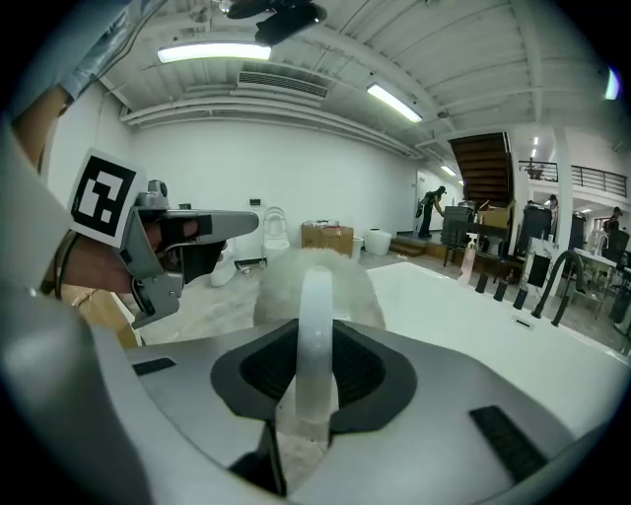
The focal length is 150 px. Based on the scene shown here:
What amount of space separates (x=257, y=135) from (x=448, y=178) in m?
7.409

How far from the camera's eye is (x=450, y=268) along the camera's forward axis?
2.224m

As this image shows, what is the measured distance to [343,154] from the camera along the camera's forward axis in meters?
2.841

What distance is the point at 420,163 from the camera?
393.8 cm

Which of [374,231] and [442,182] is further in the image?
[442,182]

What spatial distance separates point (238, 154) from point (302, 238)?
1.861 m

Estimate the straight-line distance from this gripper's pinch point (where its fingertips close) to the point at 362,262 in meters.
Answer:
2.744

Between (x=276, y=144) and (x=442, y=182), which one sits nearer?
(x=276, y=144)

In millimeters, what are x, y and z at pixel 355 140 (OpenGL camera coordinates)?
(879, 2414, -2878)

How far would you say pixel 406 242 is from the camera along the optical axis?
332.7cm

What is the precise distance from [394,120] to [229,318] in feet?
14.136

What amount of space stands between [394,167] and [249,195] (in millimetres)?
3713

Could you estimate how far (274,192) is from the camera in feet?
8.139

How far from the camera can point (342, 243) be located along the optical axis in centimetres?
222.6

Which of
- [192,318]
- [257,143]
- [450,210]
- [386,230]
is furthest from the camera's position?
[386,230]

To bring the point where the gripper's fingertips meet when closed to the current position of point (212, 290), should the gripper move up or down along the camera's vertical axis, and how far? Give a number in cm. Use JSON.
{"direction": "down", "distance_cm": 48.8}

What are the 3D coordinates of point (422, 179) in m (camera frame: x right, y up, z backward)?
(3.549, 2.297, -4.108)

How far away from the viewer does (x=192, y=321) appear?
41.40 inches

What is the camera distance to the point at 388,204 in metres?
3.657

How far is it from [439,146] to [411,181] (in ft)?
4.366

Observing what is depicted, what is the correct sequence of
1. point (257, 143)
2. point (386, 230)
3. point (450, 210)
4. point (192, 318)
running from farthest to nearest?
1. point (386, 230)
2. point (450, 210)
3. point (257, 143)
4. point (192, 318)

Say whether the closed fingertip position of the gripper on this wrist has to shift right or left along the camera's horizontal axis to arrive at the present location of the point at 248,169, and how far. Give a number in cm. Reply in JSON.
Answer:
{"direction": "left", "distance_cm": 113.0}

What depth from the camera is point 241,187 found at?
2.236 metres

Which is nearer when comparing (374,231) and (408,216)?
(374,231)

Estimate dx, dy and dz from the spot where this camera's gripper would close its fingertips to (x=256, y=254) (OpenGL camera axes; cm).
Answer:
(-107.1, -8.0, -247.5)

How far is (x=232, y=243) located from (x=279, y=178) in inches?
54.12

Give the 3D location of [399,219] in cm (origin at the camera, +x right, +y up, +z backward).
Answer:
(241.9, 81.7, -395.5)
